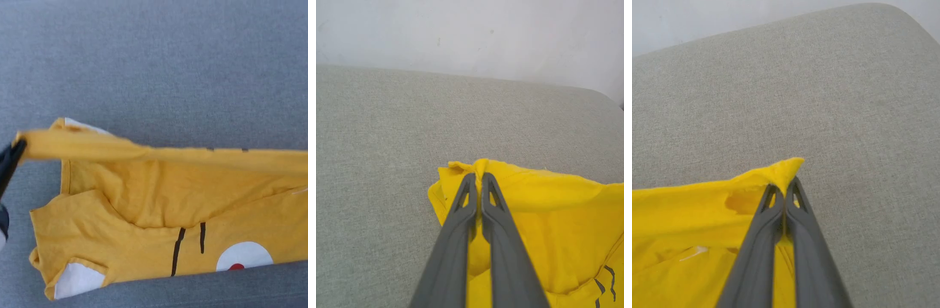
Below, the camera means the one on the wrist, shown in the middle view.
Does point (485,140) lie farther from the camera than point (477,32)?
No
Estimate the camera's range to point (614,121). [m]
0.51 m
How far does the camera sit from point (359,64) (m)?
0.49 m
